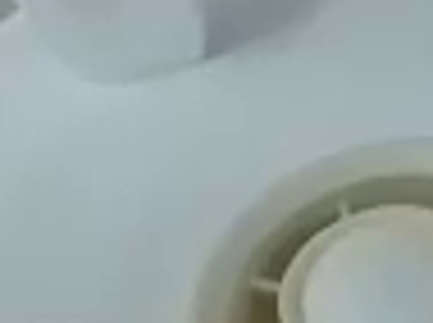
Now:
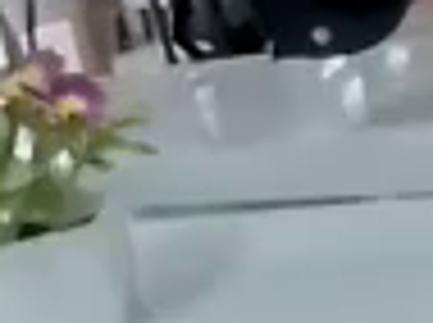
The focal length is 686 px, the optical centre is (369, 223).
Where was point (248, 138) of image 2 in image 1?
out of view
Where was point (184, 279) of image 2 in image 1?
out of view
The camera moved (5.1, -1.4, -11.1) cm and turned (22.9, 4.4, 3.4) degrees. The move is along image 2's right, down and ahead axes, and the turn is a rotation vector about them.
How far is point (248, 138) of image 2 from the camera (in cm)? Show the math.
In image 1: out of view, so can't triangulate
Depth ≈ 74.8 cm
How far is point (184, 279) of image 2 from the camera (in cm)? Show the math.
In image 1: out of view, so can't triangulate
Depth ≈ 40.6 cm
